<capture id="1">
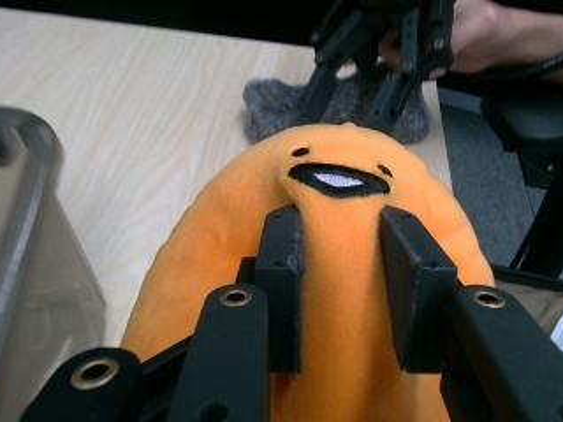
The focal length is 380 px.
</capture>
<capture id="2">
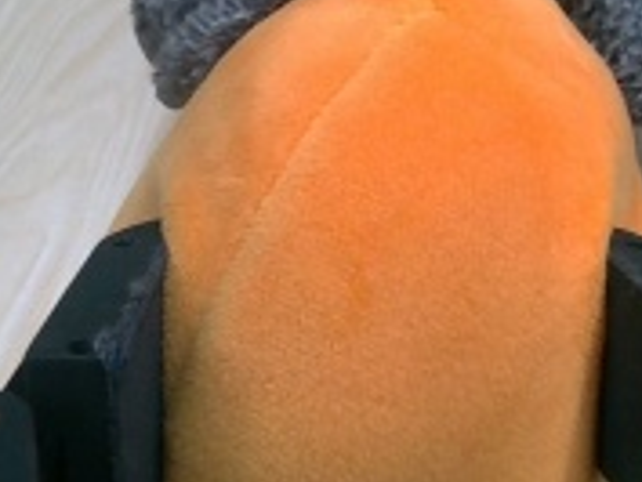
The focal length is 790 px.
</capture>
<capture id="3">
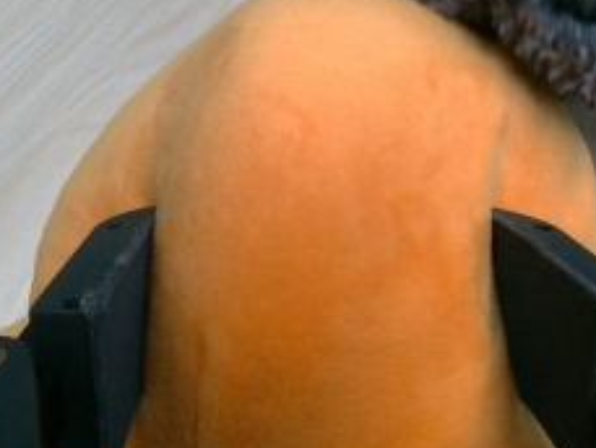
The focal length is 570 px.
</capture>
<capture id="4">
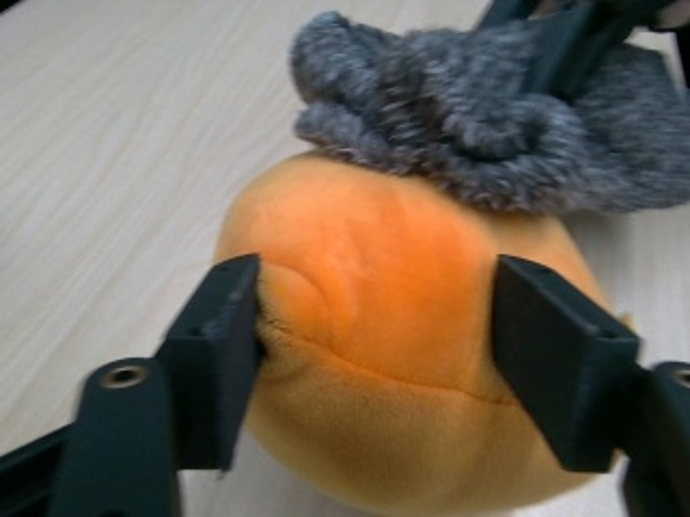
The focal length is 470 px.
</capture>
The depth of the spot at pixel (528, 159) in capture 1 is 51 in.
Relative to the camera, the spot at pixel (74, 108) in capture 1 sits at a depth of 15 in.
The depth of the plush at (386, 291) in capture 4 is 4 in.
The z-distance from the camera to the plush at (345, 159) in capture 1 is 5 in.
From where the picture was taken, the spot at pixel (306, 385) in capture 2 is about 3 in away.
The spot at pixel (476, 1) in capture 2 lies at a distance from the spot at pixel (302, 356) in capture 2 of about 2 in.
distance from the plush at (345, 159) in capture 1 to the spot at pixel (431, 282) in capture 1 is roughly 2 in
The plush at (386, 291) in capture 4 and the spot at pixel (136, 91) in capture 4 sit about 13 in from each other.
